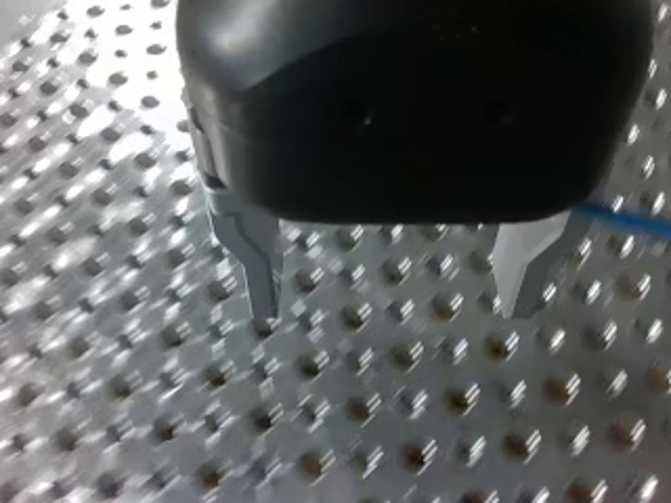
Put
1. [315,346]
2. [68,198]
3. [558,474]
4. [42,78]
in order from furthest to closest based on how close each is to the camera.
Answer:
1. [42,78]
2. [68,198]
3. [315,346]
4. [558,474]

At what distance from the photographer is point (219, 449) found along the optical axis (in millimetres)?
182

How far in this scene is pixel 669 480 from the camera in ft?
0.545

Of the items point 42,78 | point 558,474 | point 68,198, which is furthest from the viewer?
point 42,78

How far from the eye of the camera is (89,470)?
0.598ft

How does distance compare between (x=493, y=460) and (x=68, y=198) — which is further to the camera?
(x=68, y=198)

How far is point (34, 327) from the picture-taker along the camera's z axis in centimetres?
20.7

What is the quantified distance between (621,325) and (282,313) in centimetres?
10.3

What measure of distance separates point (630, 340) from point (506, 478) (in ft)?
0.184

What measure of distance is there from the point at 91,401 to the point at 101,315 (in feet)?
0.094

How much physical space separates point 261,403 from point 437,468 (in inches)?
2.13

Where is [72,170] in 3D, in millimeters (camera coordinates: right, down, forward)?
(-98, -30, 240)

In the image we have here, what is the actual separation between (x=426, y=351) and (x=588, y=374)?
1.83 inches

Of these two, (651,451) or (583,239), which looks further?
(583,239)

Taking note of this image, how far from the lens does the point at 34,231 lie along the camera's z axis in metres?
0.227

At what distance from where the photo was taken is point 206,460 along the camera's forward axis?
0.181m

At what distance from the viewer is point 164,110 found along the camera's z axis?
0.823 ft

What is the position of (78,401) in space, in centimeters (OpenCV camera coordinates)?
(-7.8, 4.5, 19.3)

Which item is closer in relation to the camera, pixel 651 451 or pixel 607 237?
pixel 651 451

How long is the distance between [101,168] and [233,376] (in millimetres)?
99

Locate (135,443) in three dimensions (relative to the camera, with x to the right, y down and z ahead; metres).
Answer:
(-0.058, 0.056, 0.185)

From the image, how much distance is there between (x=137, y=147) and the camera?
242mm

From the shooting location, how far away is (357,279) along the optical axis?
8.08 inches
